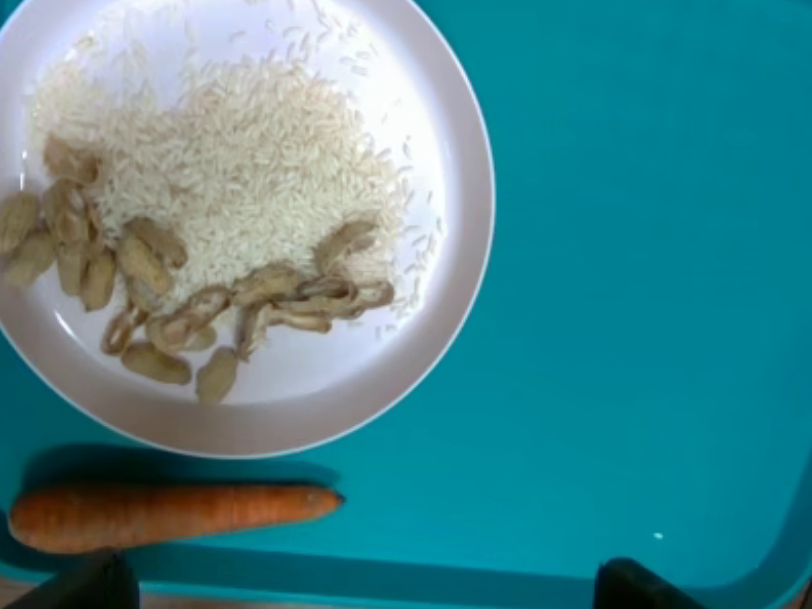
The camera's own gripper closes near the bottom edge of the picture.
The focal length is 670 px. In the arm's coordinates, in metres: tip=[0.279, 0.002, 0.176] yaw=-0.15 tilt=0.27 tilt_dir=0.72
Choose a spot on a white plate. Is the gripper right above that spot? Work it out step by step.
White plate: pixel (320, 384)
Where the gripper would land: (287, 327)
Offset right in the image ≈ 0.013 m
Offset up in the image ≈ -0.026 m
Image right, in the arm's axes = (cos(yaw), sin(yaw)) = (cos(-0.15), sin(-0.15)) = (0.989, -0.149)
Image up, in the arm's axes = (-sin(yaw), cos(yaw)) = (0.149, 0.989)
Move = offset right × image right + offset up × image up = 0.013 × (0.989, -0.149) + (-0.026) × (0.149, 0.989) = (0.009, -0.028) m
Goal = tip + move = (0.279, 0.002) + (0.009, -0.028) = (0.288, -0.026) m
Distance to move = √(0.009² + (-0.028)²) = 0.029 m
Lined up (within 0.02 m)? 0.029 ≥ 0.02, so no
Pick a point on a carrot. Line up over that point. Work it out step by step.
Carrot: pixel (70, 519)
Where the gripper would land: (287, 327)
Offset right in the image ≈ -0.084 m
Offset up in the image ≈ -0.070 m
Image right, in the arm's axes = (cos(yaw), sin(yaw)) = (cos(-0.15), sin(-0.15)) = (0.989, -0.149)
Image up, in the arm's axes = (-sin(yaw), cos(yaw)) = (0.149, 0.989)
Move = offset right × image right + offset up × image up = -0.084 × (0.989, -0.149) + (-0.070) × (0.149, 0.989) = (-0.094, -0.057) m
Goal = tip + move = (0.279, 0.002) + (-0.094, -0.057) = (0.185, -0.055) m
Distance to move = √((-0.094)² + (-0.057)²) = 0.110 m
Lined up already (within 0.02 m)? 0.110 ≥ 0.02, so no
